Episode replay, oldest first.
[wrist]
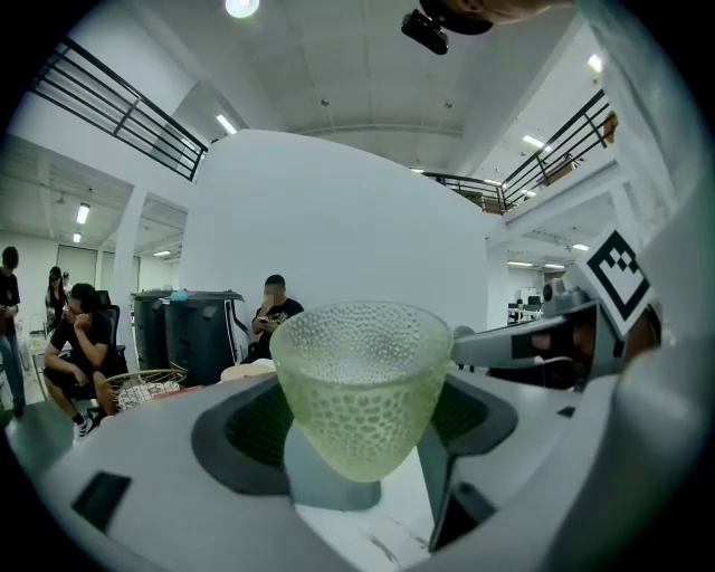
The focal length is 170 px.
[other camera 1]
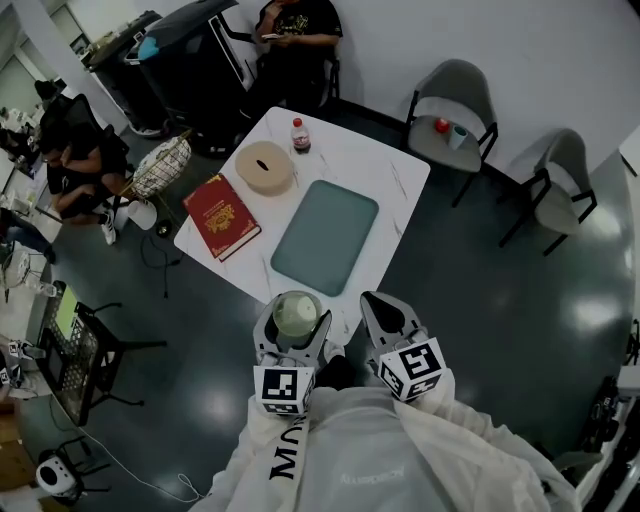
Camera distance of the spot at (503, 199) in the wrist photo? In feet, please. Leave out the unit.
9.4
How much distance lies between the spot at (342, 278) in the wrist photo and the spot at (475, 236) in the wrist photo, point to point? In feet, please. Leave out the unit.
4.6
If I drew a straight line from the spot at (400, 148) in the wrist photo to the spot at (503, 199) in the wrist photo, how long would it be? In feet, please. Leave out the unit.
11.6
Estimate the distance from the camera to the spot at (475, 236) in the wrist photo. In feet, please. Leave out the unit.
4.9
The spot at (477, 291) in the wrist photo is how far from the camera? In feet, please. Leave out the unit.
4.8
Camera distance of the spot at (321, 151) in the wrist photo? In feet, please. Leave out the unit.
5.3
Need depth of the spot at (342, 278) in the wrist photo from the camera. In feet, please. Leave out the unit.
5.2
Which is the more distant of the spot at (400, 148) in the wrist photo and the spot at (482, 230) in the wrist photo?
spot at (400, 148) in the wrist photo
